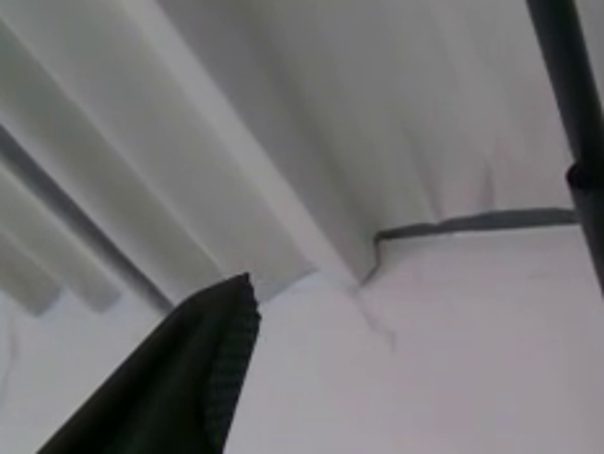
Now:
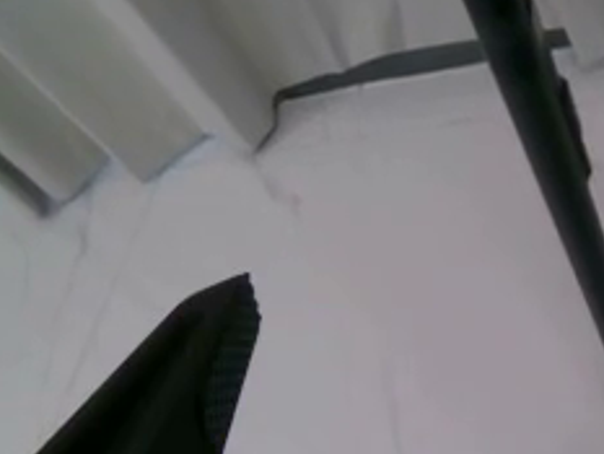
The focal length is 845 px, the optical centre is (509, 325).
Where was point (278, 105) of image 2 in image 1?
[378, 244]
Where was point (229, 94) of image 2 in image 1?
[340, 236]
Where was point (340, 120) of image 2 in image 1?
[432, 262]
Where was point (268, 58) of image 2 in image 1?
[372, 203]
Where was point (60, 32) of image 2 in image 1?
[209, 182]
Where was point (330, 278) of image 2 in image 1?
[421, 408]
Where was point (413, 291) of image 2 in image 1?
[494, 428]
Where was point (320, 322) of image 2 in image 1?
[412, 448]
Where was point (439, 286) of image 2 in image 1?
[517, 426]
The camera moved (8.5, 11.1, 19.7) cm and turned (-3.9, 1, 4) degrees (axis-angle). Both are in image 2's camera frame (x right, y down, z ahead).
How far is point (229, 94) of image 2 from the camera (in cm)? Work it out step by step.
Match in image 1: (340, 236)
Lens distortion: small
Without the rotation = (340, 236) rotated by (3.9, -1, -4) degrees = (315, 190)
Shift in y = 190 - 94 = 96 px
Pixels from centre = 190 - 325 = -135 px
Depth = (focal length * move down - pixels from centre * move ahead) / shift = (845 * 11.1 - (-135) * 19.7) / 96 = (9379.5 - (-2659.5)) / 96 = 12039 / 96 = 125.4 cm
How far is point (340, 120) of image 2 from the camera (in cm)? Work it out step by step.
Match in image 1: (432, 262)
Lens distortion: small
Without the rotation = (432, 262) rotated by (3.9, -1, -4) degrees = (410, 210)
Shift in y = 210 - 120 = 90 px
Pixels from centre = 210 - 325 = -115 px
Depth = (focal length * move down - pixels from centre * move ahead) / shift = (845 * 11.1 - (-115) * 19.7) / 90 = (9379.5 - (-2265.5)) / 90 = 11645 / 90 = 129.4 cm
